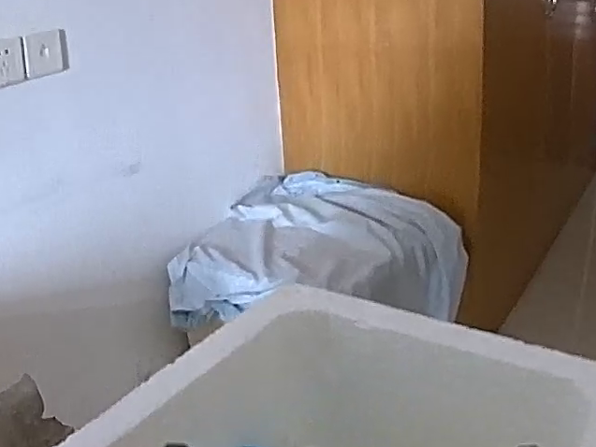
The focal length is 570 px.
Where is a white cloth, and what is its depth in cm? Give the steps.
Position in the image: (305, 229)
Edges: (182, 251), (462, 243)
Size in the image = sqrt((462 - 182)**2 + (251 - 243)**2) = 280 px
Actual size ~ 66.4 cm
Depth = focal length * actual size / size in the image = 570 * 66.4 / 280 = 135.2 cm
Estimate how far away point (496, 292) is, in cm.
172.0
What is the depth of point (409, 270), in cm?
126.9
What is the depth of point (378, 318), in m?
0.26
